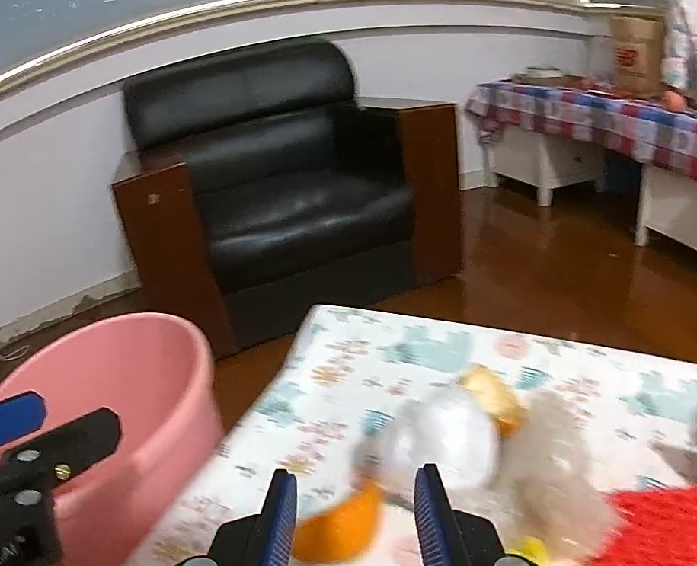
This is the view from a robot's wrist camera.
Where along the depth axis is the point at (117, 243), counting from the camera?
Close to 1.71 meters.

Where along the depth axis is the point at (578, 301), counting from the camera?
Close to 1.28 meters.

Where along the depth axis is the point at (252, 180), counting from the camera?
Close to 1.49 meters.

Where along the depth axis is the point at (324, 453), counting from the camera?
Close to 0.28 meters.

